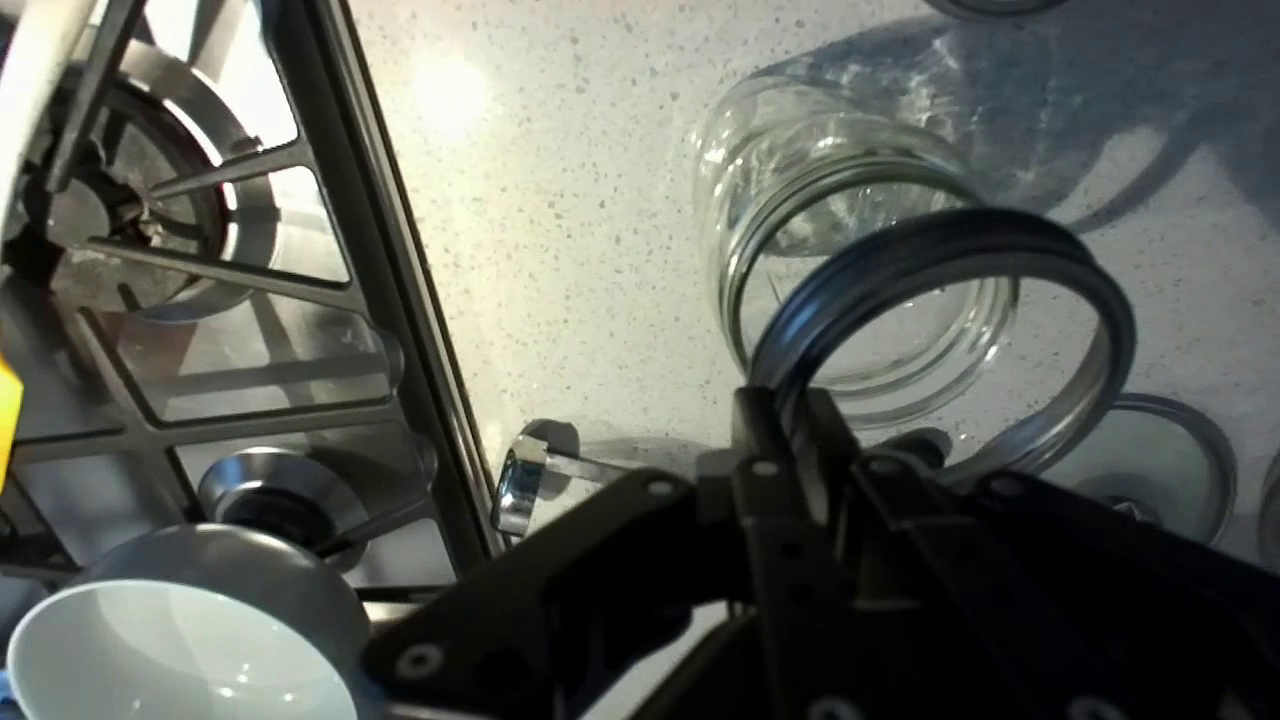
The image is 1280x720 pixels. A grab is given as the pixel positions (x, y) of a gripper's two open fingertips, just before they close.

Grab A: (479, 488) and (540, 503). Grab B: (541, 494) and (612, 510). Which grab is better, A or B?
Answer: A

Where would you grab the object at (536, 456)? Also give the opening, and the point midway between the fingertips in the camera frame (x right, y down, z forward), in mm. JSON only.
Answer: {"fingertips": [[484, 462], [558, 481]], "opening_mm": 42, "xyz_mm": [-69, 61, 410]}

